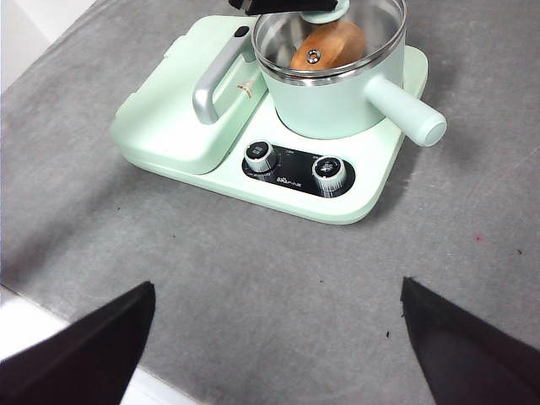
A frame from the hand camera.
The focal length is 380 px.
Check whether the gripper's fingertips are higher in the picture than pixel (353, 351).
Yes.

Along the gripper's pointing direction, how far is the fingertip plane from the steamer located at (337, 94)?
Close to 27.7 cm.

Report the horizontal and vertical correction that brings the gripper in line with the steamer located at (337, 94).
That's 5.9 cm right and 3.6 cm up.

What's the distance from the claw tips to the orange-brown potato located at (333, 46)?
roughly 32.2 cm

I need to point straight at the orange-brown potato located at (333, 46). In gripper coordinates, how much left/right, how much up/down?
Go 5.7 cm right and 7.8 cm up.

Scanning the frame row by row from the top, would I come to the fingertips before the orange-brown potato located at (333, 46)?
No.

